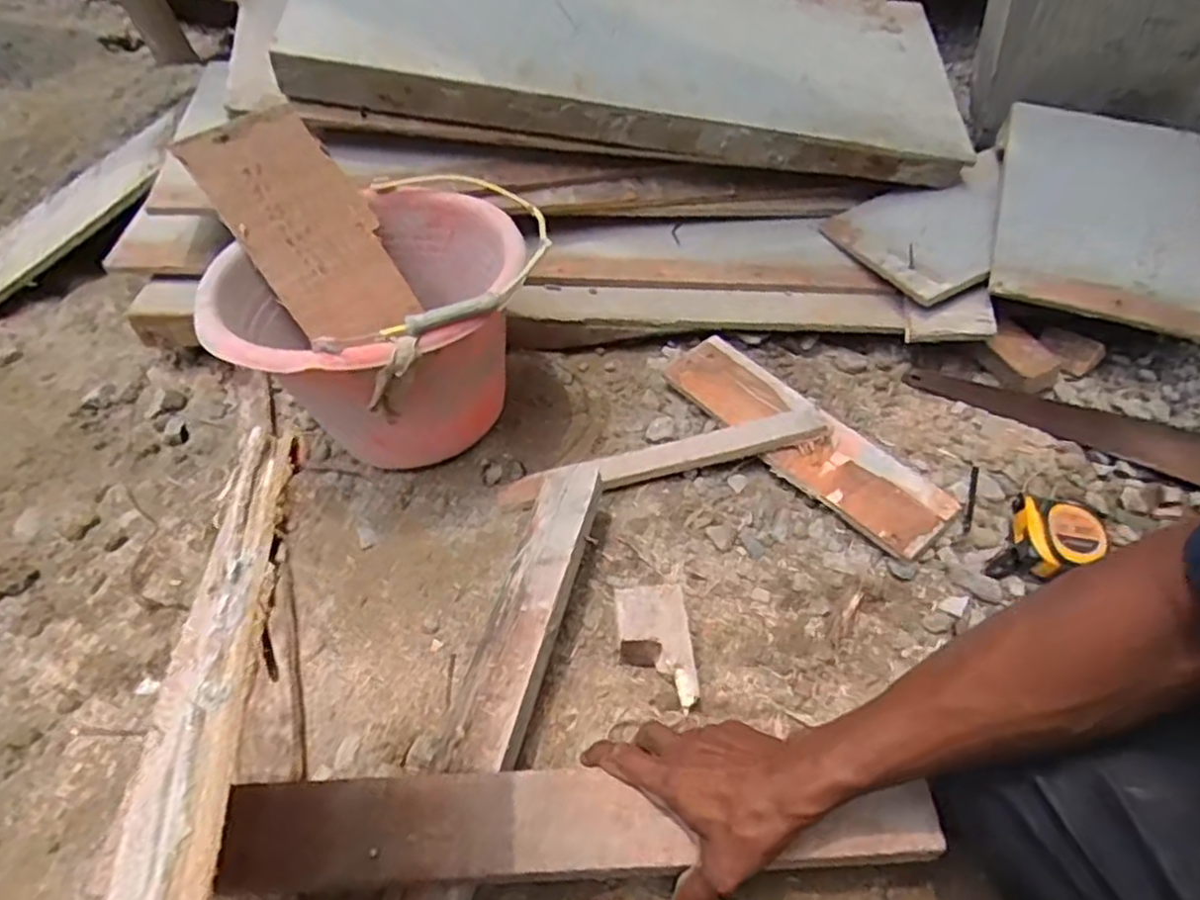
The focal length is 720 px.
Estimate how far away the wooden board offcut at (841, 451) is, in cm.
77.1
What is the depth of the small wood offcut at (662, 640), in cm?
60.9
